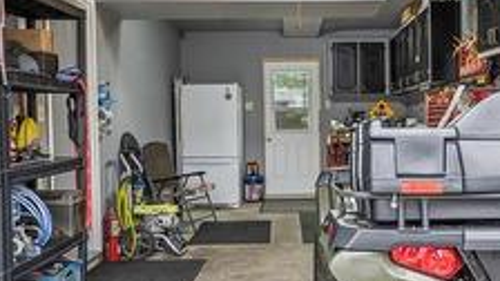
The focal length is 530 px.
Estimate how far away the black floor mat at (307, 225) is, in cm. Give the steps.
Edges: (306, 210), (309, 243)
Actual span ~ 35.1 cm
Span in the image = sqrt((309 - 306)**2 + (243 - 210)**2) = 33 px
Distance from the camera = focal length * actual span / span in the image = 530 * 35.1 / 33 = 563.7 cm
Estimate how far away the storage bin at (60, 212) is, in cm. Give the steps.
Edges: (61, 189), (62, 236)
Actual span ~ 26.5 cm
Span in the image = sqrt((62 - 61)**2 + (236 - 189)**2) = 47 px
Distance from the camera = focal length * actual span / span in the image = 530 * 26.5 / 47 = 298.8 cm
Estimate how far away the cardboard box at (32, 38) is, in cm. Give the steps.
Edges: (5, 37), (53, 41)
Actual span ~ 24.2 cm
Span in the image = sqrt((53 - 5)**2 + (41 - 37)**2) = 48 px
Distance from the camera = focal length * actual span / span in the image = 530 * 24.2 / 48 = 267.2 cm
